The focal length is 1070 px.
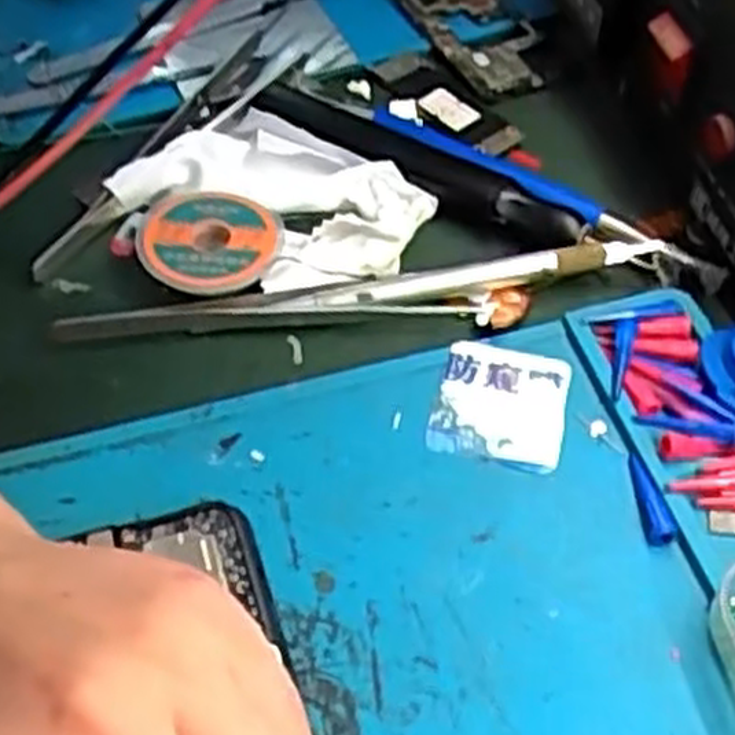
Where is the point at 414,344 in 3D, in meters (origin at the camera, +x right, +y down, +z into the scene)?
(0.014, -0.007, 0.324)

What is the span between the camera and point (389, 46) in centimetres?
42.1

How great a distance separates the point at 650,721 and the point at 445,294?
0.14 m

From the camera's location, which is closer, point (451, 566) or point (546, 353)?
point (451, 566)

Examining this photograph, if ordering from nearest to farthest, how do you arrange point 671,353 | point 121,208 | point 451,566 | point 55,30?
1. point 451,566
2. point 671,353
3. point 121,208
4. point 55,30

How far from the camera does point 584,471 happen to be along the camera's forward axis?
298 millimetres

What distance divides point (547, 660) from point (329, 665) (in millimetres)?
54

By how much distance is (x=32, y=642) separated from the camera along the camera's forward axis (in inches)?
7.46

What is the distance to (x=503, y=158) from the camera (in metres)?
0.37

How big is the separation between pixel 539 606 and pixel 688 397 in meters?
0.08

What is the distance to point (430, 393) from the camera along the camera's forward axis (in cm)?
31.1

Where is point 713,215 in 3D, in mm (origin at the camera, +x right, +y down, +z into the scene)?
(107, -47, 331)

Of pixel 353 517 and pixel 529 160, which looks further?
pixel 529 160

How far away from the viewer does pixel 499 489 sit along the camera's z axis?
293 mm

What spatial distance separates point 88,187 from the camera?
0.37 m

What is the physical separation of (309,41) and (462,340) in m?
0.15

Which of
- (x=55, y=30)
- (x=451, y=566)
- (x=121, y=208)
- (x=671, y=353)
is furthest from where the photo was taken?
(x=55, y=30)

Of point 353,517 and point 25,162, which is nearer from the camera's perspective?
point 353,517

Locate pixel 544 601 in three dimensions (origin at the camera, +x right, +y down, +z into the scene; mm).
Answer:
(45, 59, 269)

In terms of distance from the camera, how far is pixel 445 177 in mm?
352

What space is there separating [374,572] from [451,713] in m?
0.04

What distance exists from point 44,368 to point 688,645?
7.75 inches

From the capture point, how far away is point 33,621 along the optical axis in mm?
196
